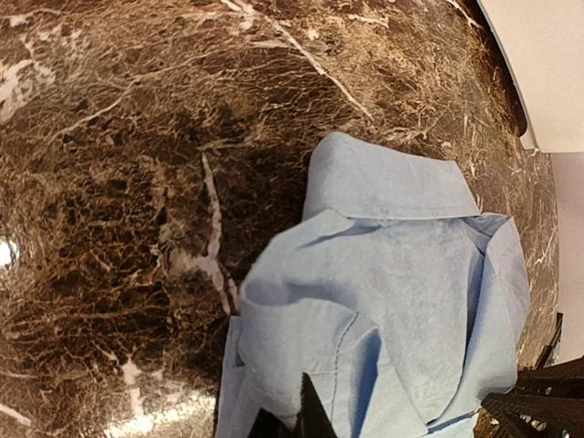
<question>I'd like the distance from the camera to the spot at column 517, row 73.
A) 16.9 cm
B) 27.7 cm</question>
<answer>B</answer>
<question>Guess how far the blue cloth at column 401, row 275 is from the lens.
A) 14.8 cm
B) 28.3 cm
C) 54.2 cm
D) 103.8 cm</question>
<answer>A</answer>
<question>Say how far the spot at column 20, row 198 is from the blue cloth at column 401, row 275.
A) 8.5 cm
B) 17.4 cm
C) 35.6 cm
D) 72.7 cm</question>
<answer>B</answer>
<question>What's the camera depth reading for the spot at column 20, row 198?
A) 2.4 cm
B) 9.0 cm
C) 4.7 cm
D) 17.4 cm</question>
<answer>B</answer>
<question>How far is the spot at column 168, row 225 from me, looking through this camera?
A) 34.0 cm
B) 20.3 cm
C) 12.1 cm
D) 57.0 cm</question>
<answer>C</answer>
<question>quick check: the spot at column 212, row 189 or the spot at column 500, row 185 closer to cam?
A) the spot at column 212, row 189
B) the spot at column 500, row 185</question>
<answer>A</answer>
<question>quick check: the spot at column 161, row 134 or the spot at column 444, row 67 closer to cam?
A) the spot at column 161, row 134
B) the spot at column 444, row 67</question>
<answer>A</answer>
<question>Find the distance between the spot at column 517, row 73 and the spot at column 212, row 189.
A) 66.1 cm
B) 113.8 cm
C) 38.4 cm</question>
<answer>C</answer>
